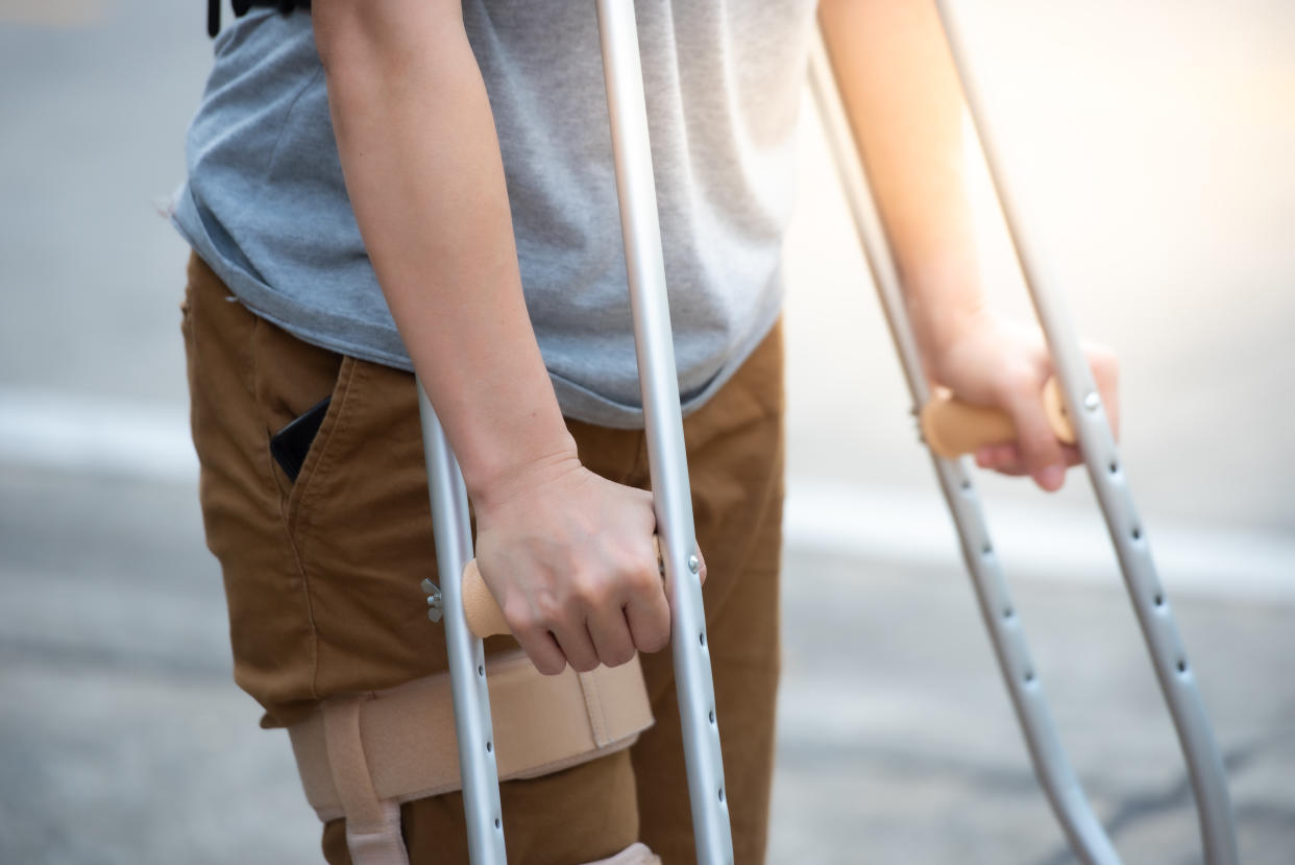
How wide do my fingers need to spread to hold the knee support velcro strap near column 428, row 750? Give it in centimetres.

Around 6.1 cm.

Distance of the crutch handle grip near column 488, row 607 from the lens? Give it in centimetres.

Around 107.0 cm.

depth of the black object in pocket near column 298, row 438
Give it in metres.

Around 1.141 m.

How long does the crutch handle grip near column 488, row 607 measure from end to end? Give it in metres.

Around 0.102 m.

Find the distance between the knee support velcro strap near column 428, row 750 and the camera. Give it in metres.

Around 1.162 m.

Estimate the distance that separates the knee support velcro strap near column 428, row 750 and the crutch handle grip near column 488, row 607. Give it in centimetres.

Around 13.2 cm.

